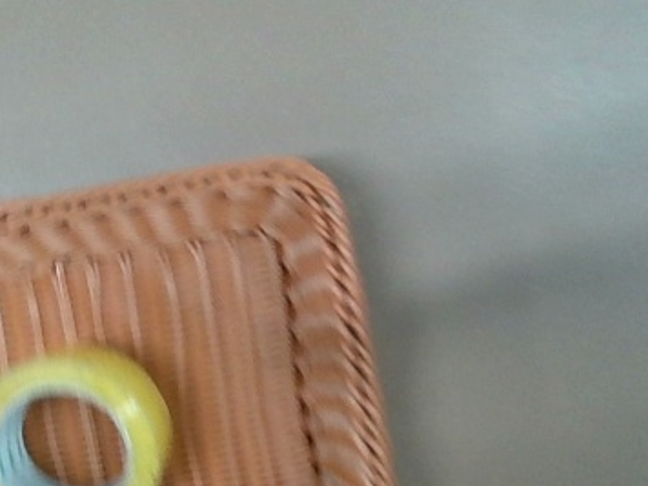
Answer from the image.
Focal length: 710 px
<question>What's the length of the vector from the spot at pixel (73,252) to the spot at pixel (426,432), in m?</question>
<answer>0.241 m.</answer>
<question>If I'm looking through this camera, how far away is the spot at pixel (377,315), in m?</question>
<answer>0.433 m.</answer>
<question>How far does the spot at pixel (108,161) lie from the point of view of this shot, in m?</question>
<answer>0.418 m.</answer>
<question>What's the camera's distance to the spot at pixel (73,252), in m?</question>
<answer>0.408 m.</answer>
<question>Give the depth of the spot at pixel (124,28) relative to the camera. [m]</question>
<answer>0.417 m.</answer>
